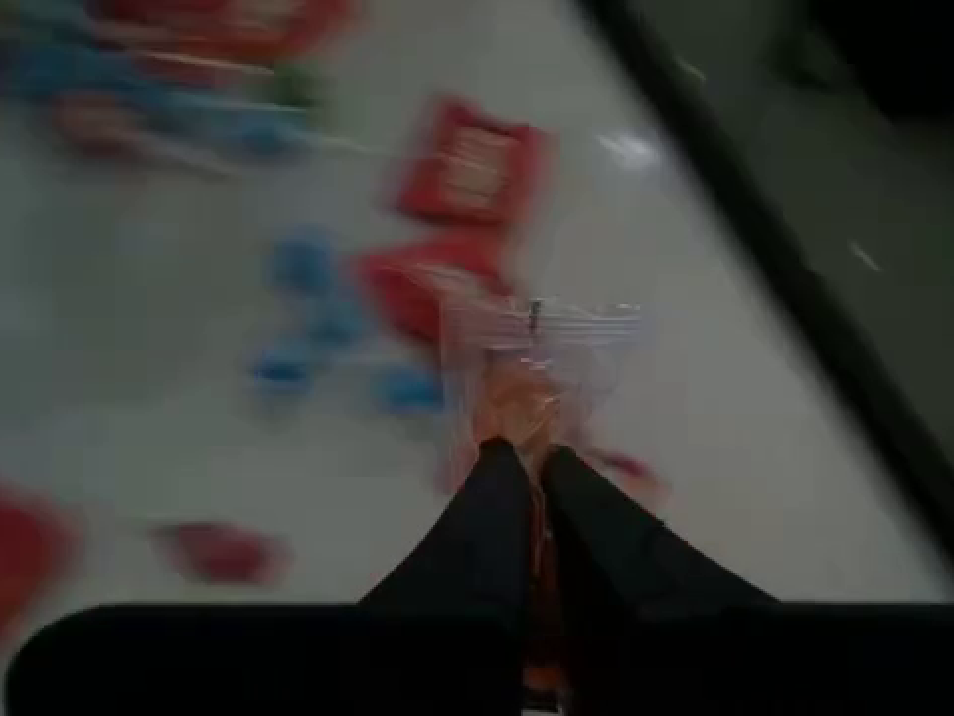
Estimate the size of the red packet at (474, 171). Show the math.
Physical size ~ 6.0 cm
Edges: (426, 153), (530, 193)
Size in the image = sqrt((530 - 426)**2 + (193 - 153)**2) = 111 px
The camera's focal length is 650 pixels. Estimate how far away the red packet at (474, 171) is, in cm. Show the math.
Distance = focal length * physical size / size in the image = 650 * 6.0 / 111 = 35.1 cm
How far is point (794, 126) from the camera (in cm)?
184.3
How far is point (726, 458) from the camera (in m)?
0.314
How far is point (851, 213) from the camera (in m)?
1.726
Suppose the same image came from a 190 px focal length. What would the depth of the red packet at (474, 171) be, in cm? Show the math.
Distance = focal length * physical size / size in the image = 190 * 6.0 / 111 = 10.3 cm
